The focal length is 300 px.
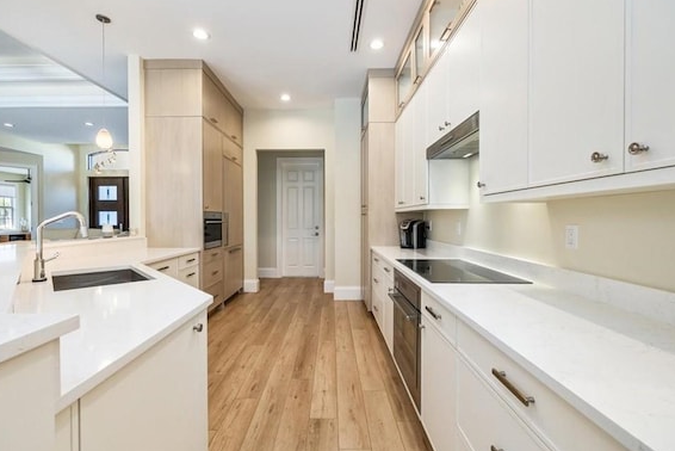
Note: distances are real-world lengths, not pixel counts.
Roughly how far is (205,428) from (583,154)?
5.67 ft

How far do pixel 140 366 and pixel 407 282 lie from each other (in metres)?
1.49

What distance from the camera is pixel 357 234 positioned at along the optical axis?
4.37 m

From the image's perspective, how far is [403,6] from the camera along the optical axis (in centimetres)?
255

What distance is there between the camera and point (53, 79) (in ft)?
12.5

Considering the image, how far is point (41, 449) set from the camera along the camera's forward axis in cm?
46

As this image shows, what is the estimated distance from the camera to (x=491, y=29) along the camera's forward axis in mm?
1471

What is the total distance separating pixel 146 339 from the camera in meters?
0.83

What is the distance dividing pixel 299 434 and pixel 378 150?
291 centimetres

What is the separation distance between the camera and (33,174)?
5023mm

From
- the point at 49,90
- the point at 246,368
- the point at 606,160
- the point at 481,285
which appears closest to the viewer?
the point at 606,160

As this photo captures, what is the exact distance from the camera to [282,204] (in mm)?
6086

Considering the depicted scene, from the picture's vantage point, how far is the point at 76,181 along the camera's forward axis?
16.7 ft

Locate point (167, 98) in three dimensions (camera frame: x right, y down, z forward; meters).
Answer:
(-1.93, -1.44, 3.33)

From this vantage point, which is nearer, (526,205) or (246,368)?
(526,205)

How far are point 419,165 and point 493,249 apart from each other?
3.21ft

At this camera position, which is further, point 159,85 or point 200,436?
point 159,85

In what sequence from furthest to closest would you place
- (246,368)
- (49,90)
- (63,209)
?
(63,209) → (49,90) → (246,368)

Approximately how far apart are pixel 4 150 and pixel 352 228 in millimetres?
6053

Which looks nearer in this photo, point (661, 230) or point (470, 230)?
point (661, 230)

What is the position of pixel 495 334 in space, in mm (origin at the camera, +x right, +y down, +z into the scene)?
(466, 323, 907)

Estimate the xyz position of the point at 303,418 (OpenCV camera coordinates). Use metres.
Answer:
(-0.21, 1.17, 1.82)

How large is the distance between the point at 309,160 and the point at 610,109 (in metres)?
5.49
